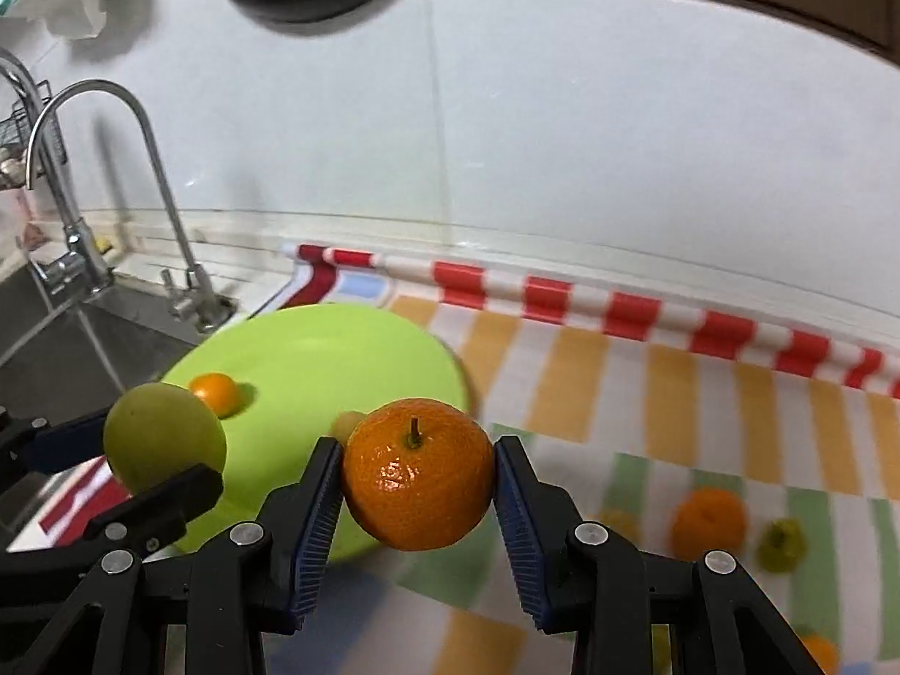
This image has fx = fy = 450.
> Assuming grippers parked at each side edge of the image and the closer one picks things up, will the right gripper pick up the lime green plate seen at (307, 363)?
no
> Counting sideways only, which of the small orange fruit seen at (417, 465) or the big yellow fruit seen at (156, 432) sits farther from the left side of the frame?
the small orange fruit
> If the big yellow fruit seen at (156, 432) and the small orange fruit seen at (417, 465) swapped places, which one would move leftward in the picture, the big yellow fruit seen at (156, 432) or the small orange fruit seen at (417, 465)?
the small orange fruit
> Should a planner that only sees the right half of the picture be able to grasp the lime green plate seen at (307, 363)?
no
